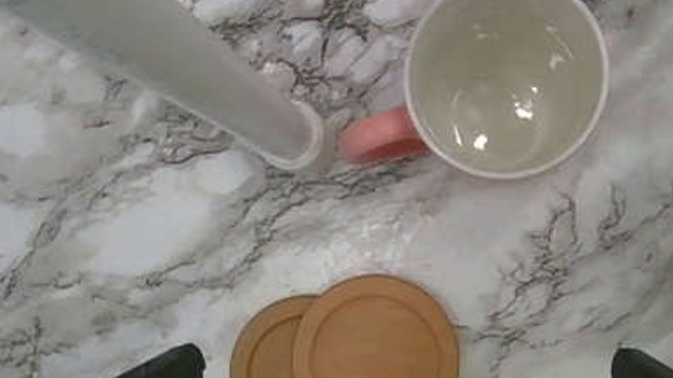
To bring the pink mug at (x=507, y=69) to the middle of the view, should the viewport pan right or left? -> right
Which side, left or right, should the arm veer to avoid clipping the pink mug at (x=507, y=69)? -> left
